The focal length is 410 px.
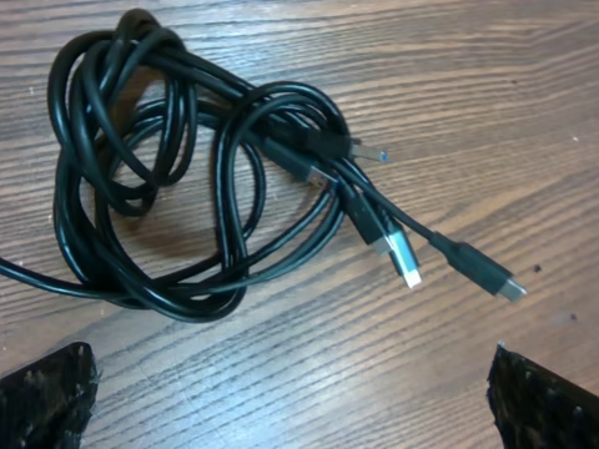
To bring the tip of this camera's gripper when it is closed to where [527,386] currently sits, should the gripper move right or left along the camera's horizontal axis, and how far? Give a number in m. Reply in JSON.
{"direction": "right", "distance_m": 0.047}

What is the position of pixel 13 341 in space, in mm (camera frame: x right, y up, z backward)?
(-134, -55, -188)

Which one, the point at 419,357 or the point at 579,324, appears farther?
the point at 579,324

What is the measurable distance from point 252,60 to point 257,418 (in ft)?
0.626

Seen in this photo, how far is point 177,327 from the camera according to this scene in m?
0.207

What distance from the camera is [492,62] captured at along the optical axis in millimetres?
231

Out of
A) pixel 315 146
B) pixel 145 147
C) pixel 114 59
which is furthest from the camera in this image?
pixel 145 147

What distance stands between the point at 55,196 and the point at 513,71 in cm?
24.3

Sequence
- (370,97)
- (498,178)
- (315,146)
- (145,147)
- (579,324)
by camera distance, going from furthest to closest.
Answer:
(579,324) > (498,178) > (370,97) > (145,147) > (315,146)

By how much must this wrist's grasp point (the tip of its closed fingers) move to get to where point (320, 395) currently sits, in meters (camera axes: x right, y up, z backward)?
(0.013, -0.066, -0.140)

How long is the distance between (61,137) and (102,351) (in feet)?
0.395

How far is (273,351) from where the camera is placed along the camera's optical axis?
22.3cm

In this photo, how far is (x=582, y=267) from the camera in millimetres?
272

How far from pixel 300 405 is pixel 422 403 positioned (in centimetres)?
8.1

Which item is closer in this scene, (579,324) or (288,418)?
(288,418)

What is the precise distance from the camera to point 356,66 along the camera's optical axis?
211mm

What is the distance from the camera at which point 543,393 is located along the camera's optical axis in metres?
0.075

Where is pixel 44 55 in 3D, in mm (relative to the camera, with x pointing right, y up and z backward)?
(-111, 73, -174)

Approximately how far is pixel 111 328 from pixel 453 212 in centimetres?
19.7

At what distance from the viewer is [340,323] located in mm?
231

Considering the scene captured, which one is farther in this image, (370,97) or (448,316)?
(448,316)

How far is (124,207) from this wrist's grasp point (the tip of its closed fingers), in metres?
0.083

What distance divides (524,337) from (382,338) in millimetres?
105

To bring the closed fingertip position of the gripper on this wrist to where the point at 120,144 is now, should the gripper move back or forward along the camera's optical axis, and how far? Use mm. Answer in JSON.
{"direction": "forward", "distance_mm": 35}

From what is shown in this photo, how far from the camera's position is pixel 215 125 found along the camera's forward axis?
0.192 m

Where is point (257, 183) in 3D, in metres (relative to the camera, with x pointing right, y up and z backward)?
(-0.021, 0.020, -0.203)

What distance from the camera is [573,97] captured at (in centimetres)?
24.9
